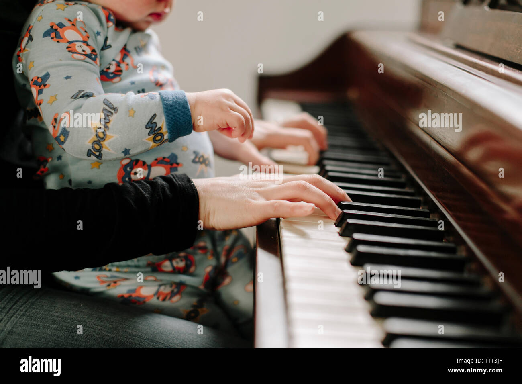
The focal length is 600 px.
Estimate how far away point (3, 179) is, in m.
0.617
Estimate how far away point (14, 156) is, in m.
0.632
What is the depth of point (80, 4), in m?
0.567
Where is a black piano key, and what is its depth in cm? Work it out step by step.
Position in the image: (437, 307)
Edge pixels: (370, 301), (505, 313)
Span in pixels = sqrt((505 - 370)**2 + (313 - 301)**2) = 136 px
True span ~ 9.9 cm
Depth = focal length * true span / span in pixels = 600 * 9.9 / 136 = 43.7 cm
